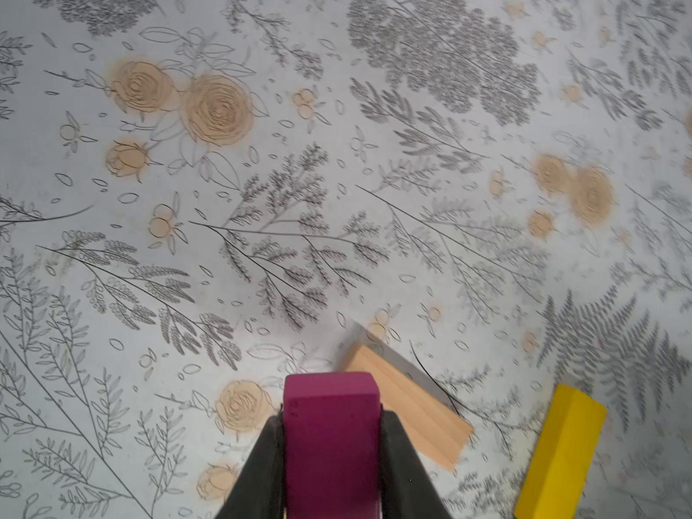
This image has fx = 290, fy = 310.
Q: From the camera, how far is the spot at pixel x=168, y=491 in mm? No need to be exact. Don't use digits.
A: One hundred forty-nine millimetres.
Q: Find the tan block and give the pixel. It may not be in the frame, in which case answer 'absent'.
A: x=405, y=405
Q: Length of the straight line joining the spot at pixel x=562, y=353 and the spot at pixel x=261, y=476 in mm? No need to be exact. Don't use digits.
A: Two hundred forty millimetres.
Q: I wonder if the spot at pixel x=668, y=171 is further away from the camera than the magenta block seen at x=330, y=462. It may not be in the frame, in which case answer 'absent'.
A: Yes.
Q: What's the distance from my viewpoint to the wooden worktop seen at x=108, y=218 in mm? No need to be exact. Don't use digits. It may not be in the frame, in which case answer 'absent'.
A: absent
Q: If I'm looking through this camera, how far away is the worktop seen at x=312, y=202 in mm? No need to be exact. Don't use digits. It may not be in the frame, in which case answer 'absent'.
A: One hundred seventy-eight millimetres.
